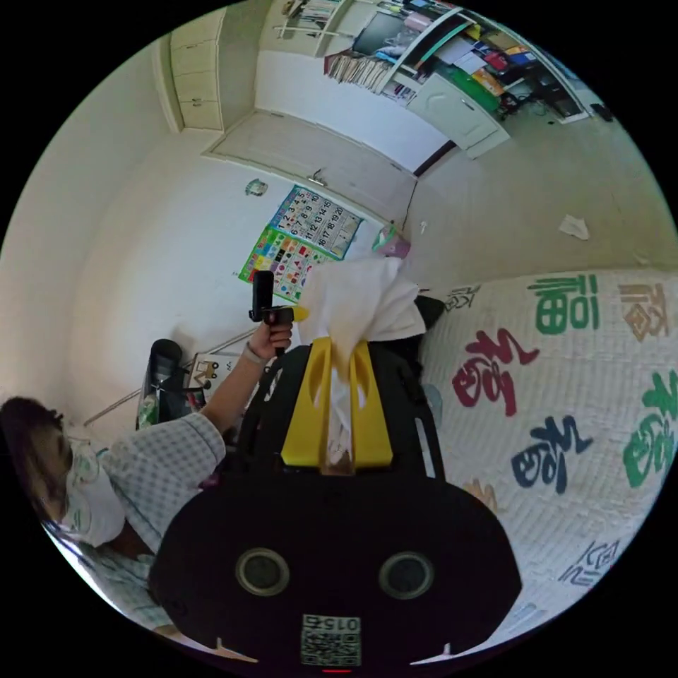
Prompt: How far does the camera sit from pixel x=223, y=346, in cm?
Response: Pixel x=223, y=346 sits about 121.8 cm away.

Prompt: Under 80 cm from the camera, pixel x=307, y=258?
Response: no

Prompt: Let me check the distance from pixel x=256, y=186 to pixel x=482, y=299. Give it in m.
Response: 1.749 m

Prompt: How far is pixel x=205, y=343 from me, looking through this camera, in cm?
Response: That's 118.9 cm.

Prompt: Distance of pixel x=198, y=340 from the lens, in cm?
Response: Close to 117.0 cm.

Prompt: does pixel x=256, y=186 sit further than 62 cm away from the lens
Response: yes

